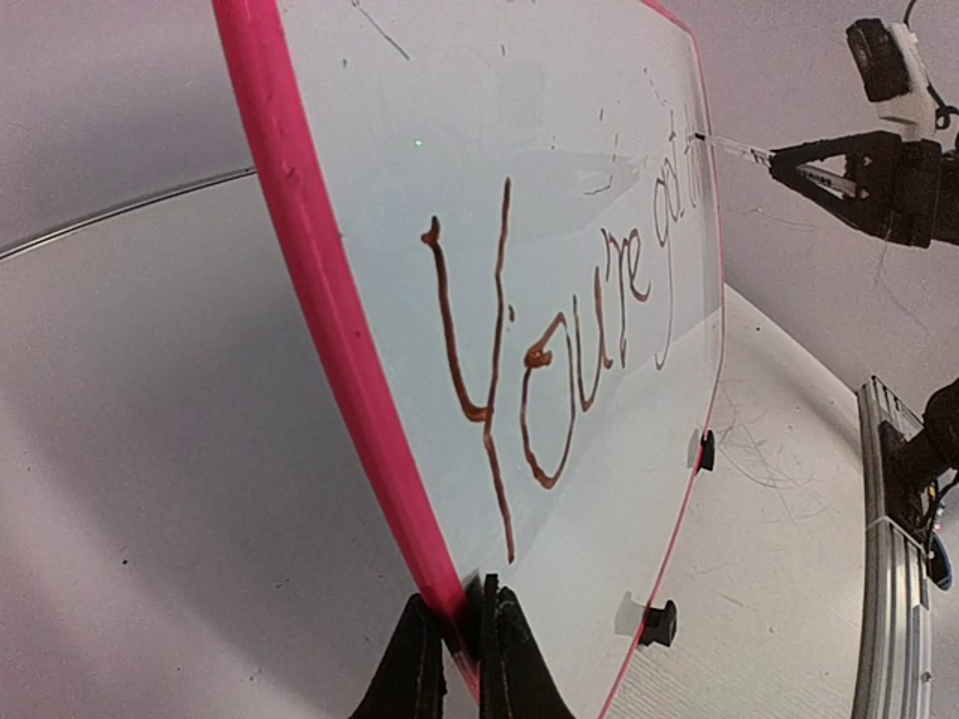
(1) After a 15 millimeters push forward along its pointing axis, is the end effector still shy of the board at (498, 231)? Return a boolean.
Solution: True
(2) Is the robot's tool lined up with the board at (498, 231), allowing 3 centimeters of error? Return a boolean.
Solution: False
